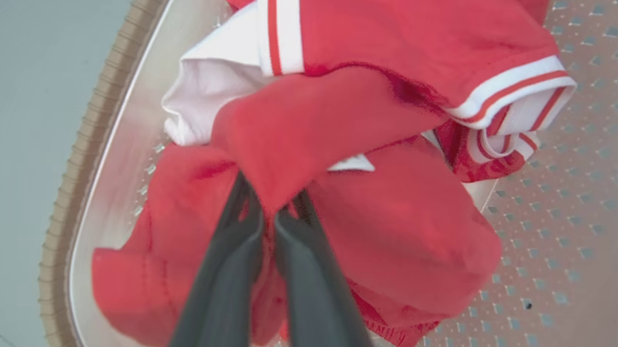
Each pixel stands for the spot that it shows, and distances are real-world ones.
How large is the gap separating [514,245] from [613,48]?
0.110 meters

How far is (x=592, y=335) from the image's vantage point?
155 millimetres

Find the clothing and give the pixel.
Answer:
[390,33]

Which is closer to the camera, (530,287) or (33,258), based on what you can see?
(530,287)

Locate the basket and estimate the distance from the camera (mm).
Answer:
[99,136], 171 mm

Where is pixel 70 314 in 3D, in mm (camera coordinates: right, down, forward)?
(-116, 69, 170)

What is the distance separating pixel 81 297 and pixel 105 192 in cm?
5.5

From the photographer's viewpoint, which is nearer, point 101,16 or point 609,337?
point 609,337

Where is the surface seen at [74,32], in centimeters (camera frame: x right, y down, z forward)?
(-21.9, -13.2, 31.2)

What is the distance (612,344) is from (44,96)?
433 millimetres

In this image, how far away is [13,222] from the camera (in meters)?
0.346

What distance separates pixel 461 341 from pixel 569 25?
0.183 metres

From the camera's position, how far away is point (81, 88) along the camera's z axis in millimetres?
319

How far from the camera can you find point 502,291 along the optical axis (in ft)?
0.663

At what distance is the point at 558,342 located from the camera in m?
0.166

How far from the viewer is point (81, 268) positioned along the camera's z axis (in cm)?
17.9

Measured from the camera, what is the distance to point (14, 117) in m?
0.329

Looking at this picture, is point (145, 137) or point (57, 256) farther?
point (145, 137)

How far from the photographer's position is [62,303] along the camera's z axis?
0.169 metres
